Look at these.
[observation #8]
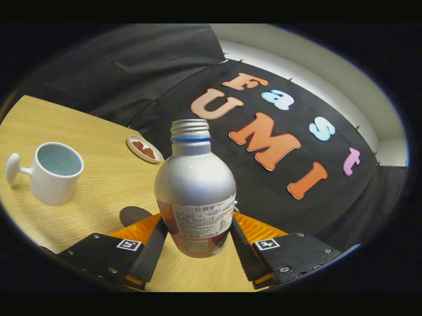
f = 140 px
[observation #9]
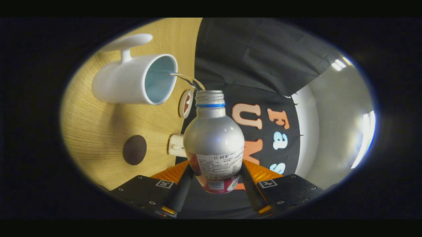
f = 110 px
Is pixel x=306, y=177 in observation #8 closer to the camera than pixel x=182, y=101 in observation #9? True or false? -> false
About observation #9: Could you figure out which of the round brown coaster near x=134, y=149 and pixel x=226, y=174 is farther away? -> the round brown coaster near x=134, y=149
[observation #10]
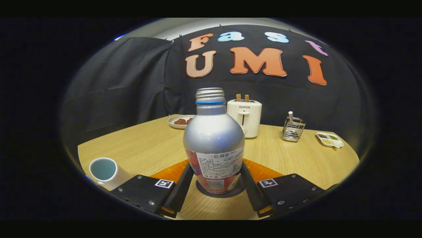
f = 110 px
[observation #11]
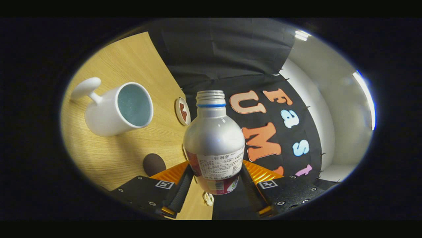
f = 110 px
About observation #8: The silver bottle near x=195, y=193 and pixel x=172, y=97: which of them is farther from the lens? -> pixel x=172, y=97
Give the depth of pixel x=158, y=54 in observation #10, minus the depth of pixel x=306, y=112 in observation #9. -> -55.4 centimeters
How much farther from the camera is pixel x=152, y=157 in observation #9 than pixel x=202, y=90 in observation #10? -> 24.2 centimeters
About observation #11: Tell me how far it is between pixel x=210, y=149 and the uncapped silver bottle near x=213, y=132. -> approx. 1.7 centimeters
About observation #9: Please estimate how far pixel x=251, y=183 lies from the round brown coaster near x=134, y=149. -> approx. 26.7 centimeters
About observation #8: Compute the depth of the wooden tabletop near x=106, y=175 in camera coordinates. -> approx. 30.0 centimeters
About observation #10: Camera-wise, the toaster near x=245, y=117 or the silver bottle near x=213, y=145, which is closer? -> the silver bottle
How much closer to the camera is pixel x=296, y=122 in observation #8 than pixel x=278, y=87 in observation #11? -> 19.9 centimeters
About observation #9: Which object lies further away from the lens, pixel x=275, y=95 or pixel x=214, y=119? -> pixel x=275, y=95
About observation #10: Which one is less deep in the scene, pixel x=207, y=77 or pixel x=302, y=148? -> pixel x=302, y=148
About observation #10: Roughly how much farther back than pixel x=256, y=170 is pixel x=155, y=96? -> approx. 76.9 centimeters
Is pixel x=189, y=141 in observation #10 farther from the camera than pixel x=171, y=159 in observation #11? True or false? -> false
